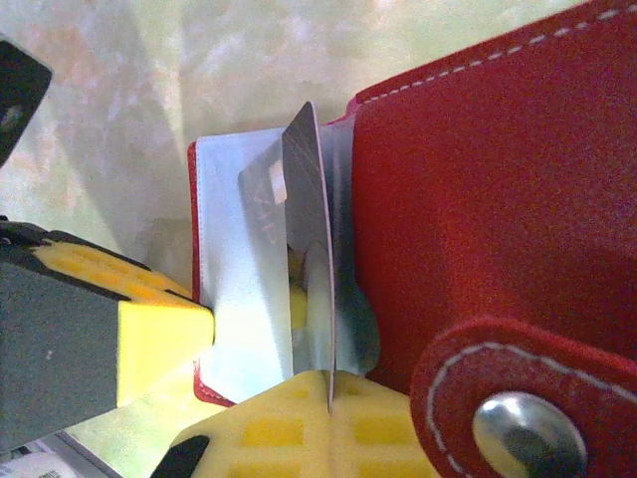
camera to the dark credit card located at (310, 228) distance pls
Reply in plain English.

3.8 inches or so.

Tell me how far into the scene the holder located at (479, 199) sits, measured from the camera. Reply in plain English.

About 2.9 inches.

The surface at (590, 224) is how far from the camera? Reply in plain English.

Close to 2.6 inches.

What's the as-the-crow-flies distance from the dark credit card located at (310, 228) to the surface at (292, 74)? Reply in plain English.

Just about 2.7 inches.

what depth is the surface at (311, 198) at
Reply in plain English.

It's about 3.7 inches away.

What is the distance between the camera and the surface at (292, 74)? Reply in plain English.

Looks like 5.4 inches.

